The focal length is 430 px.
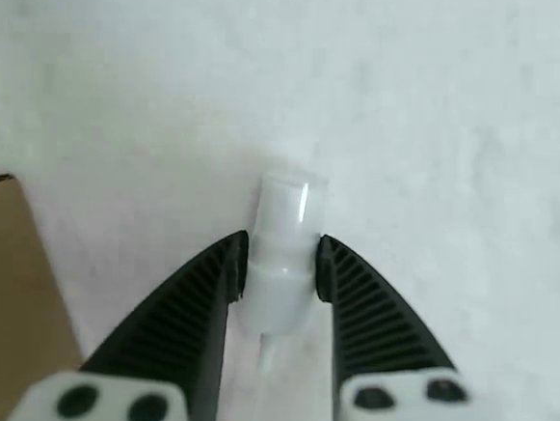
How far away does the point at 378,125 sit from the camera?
0.13 meters

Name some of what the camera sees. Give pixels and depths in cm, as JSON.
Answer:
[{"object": "table", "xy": [442, 87], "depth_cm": 12.3}]

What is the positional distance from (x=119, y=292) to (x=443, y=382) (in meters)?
0.11

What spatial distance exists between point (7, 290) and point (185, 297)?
62 millimetres

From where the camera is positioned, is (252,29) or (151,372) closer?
(151,372)

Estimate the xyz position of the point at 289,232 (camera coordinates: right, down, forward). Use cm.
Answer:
(0.3, 0.7, 13.4)

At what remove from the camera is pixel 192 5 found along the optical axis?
0.404 feet

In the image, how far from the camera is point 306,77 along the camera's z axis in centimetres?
12.6

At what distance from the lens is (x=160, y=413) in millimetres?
76

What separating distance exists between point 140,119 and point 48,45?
3.2cm

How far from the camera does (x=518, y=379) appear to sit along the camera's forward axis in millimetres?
145

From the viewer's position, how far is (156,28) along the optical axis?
0.410 ft

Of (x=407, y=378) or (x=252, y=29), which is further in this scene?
(x=252, y=29)

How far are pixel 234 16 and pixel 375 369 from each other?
0.10 metres

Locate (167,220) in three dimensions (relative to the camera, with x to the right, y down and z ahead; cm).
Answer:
(-3.6, 0.3, 14.1)

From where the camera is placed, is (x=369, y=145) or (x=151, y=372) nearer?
(x=151, y=372)

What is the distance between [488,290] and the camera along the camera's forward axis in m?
0.14

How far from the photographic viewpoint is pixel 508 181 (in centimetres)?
12.9
